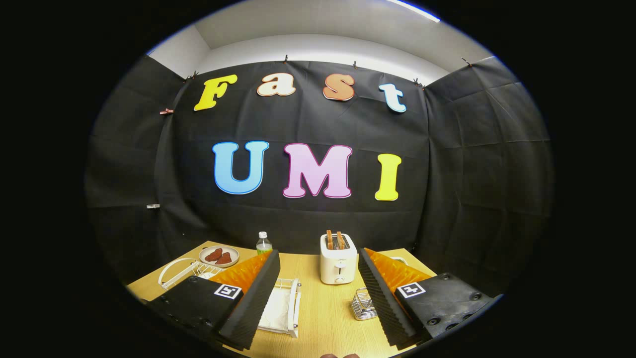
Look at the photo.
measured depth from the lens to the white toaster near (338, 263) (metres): 0.474
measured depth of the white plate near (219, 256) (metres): 0.575
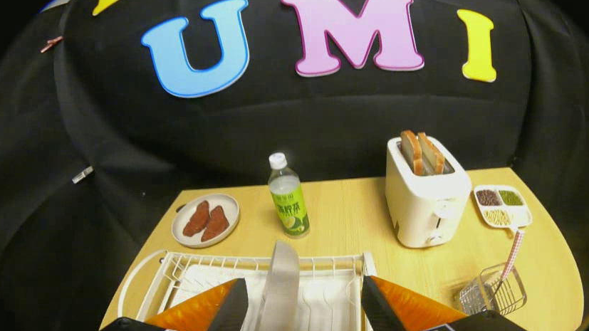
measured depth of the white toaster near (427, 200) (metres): 0.321
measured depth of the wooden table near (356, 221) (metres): 0.504
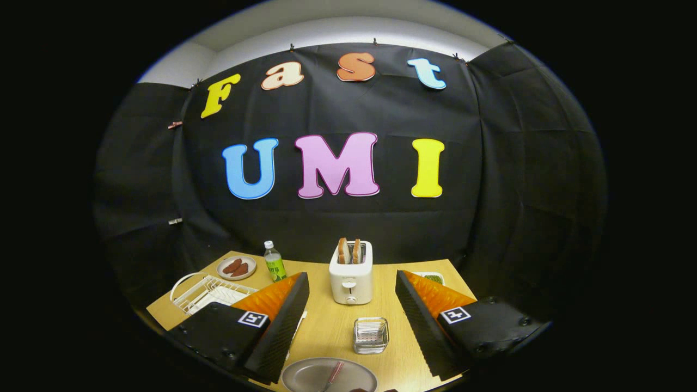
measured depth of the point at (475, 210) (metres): 0.813
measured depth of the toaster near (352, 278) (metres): 0.443
